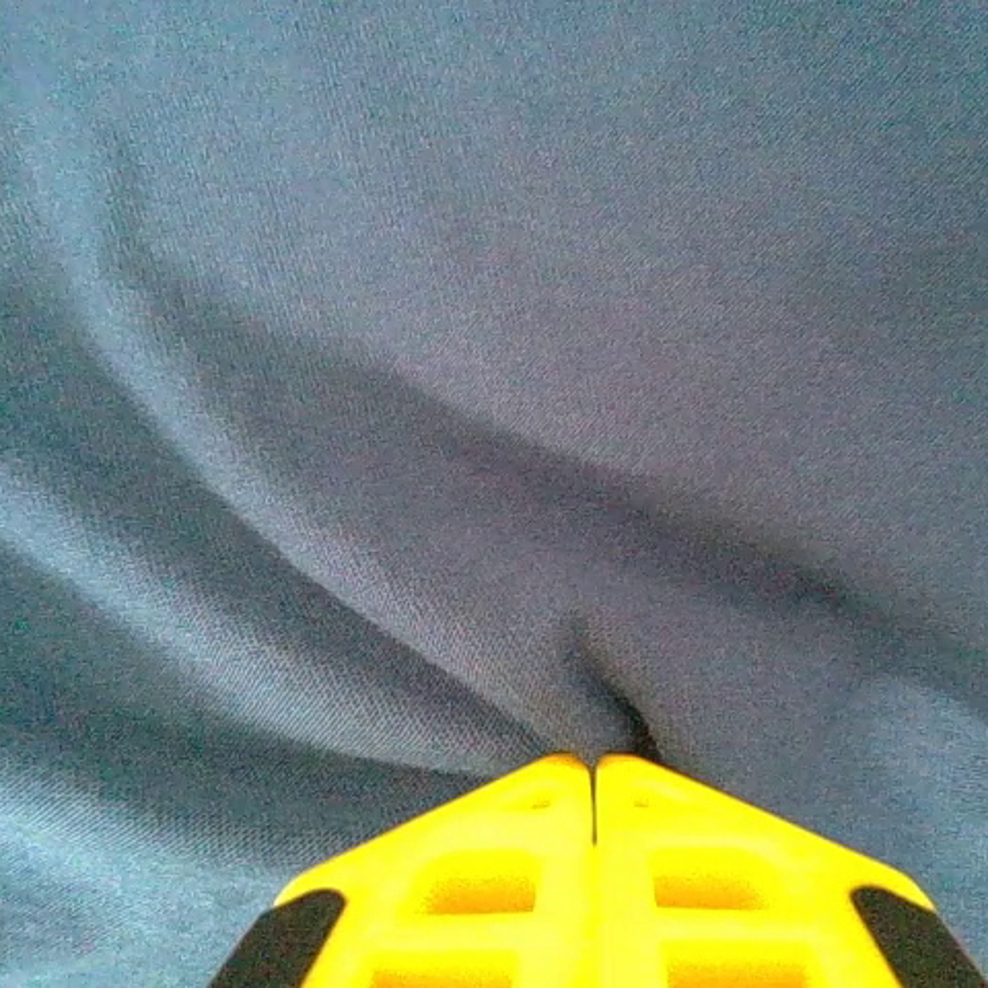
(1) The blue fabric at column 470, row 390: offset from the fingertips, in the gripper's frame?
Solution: left: 1.5 centimeters, up: 4.1 centimeters, forward: 2.6 centimeters
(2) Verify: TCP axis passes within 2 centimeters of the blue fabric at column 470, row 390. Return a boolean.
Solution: false
